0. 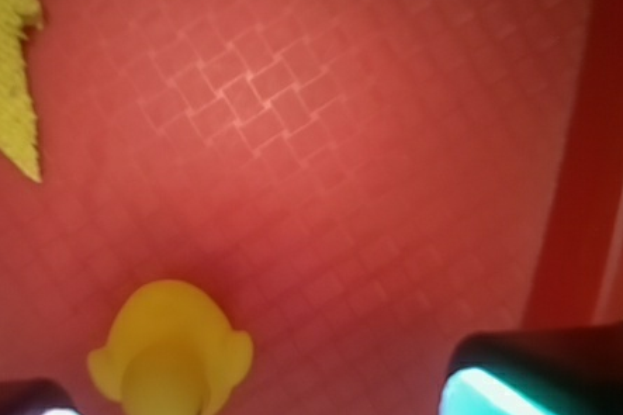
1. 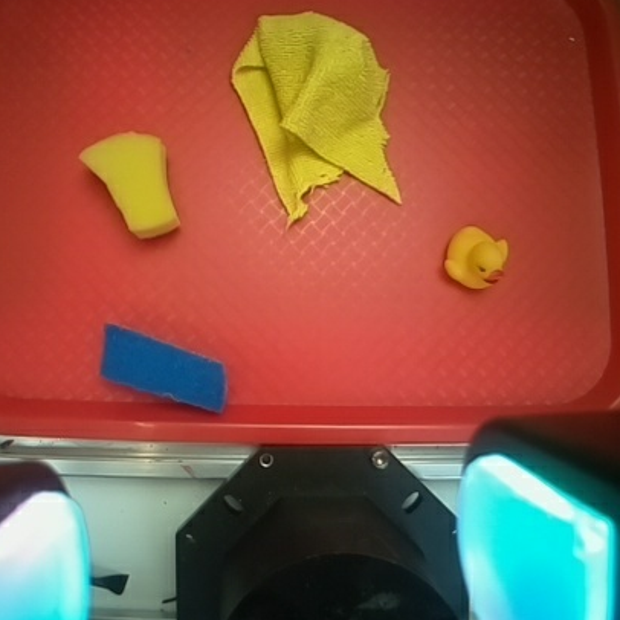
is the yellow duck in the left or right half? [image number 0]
Left

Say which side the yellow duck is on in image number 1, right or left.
Right

